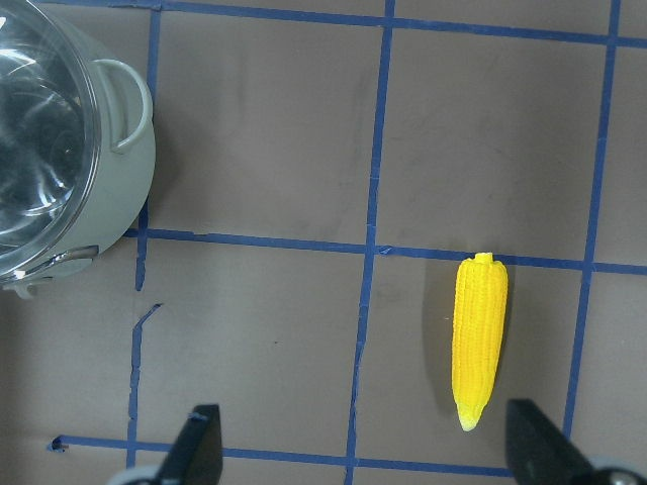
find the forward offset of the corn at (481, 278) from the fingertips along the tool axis 29.9 cm.
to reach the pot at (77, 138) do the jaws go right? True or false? False.
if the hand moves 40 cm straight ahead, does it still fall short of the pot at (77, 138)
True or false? False.
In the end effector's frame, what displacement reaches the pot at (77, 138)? Left by 25.2 cm; up by 12.8 cm; forward by 30.0 cm.
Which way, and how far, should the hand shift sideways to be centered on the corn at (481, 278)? Right by 13.8 cm.
